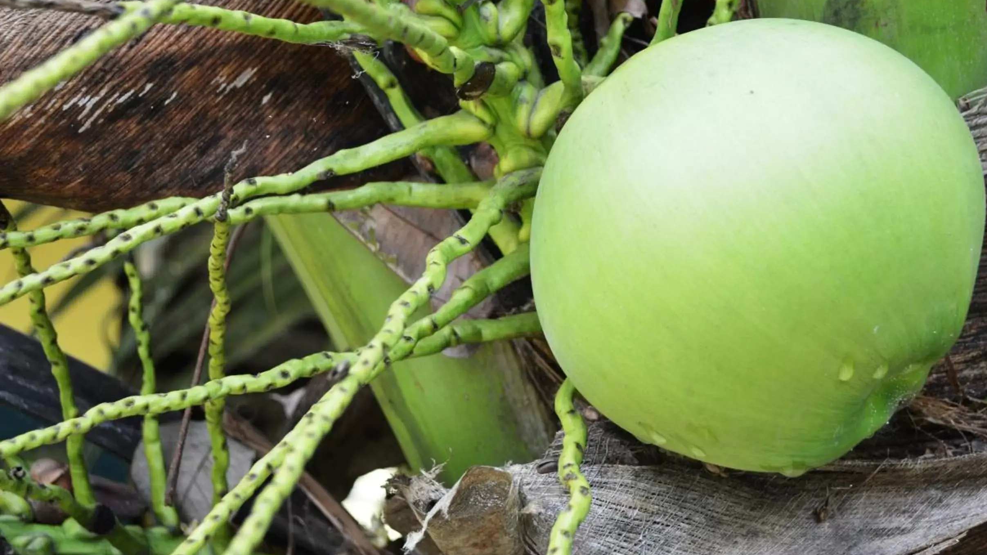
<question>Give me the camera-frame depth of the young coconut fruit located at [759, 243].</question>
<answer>67.3 cm.</answer>
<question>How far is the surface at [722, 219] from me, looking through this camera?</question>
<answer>67.6 cm.</answer>
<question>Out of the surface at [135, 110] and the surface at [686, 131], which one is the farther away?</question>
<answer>The surface at [135, 110].</answer>
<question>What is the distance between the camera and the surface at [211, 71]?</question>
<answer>86.4 cm.</answer>
